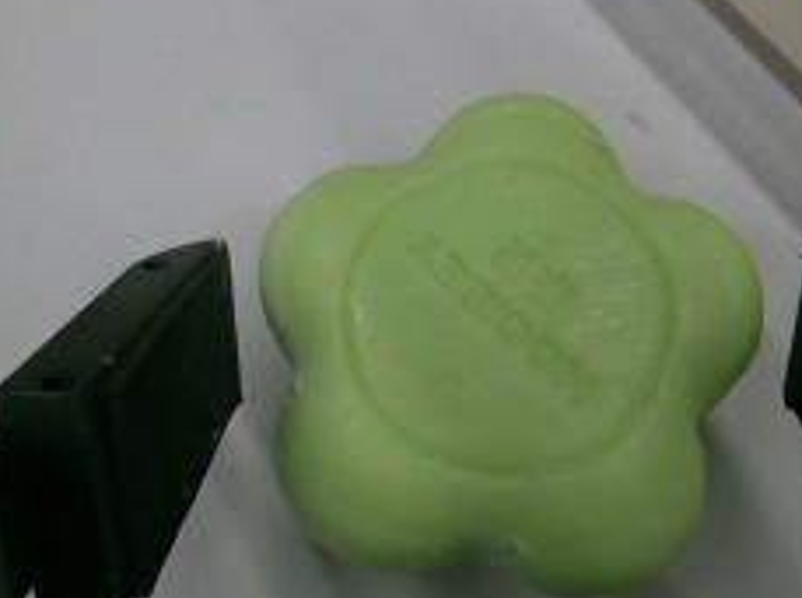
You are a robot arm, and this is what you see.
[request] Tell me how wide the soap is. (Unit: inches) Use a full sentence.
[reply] To grasp the soap, the gripper must open about 2.3 inches.
